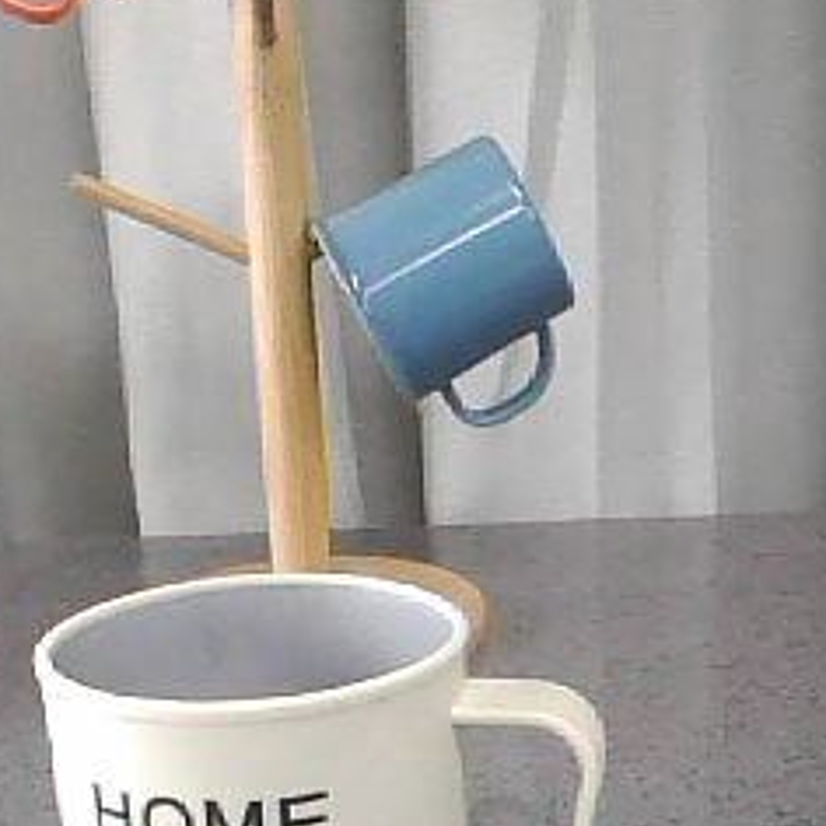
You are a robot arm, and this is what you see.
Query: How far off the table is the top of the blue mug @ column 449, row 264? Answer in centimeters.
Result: 15.7 centimetres.
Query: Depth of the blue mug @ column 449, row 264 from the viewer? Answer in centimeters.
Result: 55.9 centimetres.
